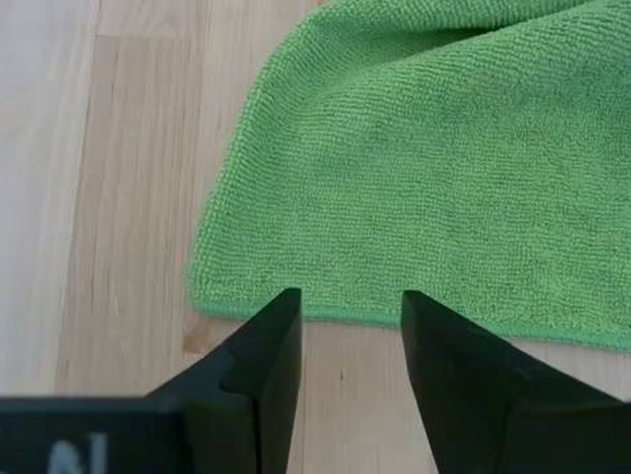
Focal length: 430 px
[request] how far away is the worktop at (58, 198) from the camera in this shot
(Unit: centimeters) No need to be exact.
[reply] I'd say 17cm.
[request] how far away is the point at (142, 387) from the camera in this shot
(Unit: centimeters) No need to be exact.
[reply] I'd say 16cm.
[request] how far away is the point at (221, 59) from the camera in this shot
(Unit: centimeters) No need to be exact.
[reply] I'd say 18cm.
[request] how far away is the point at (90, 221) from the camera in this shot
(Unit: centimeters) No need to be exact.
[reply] I'd say 17cm.
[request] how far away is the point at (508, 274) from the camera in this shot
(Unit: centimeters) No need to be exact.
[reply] I'd say 16cm.
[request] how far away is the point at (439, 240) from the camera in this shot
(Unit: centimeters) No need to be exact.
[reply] I'd say 16cm.
